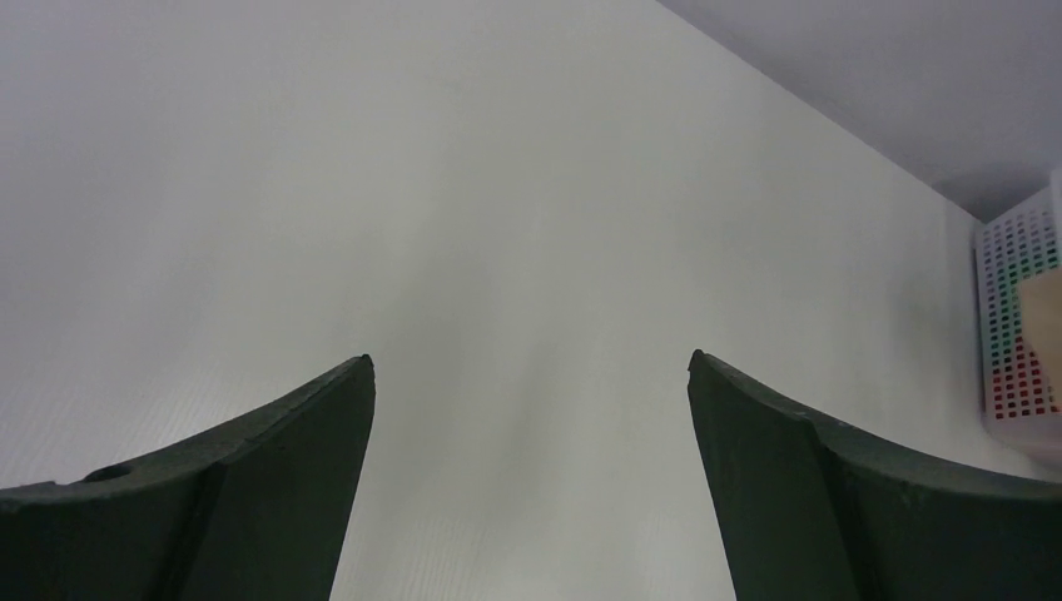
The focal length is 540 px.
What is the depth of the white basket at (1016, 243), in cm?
64.5
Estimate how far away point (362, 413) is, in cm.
13.7
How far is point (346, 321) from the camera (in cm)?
34.2
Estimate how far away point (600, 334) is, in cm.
42.0
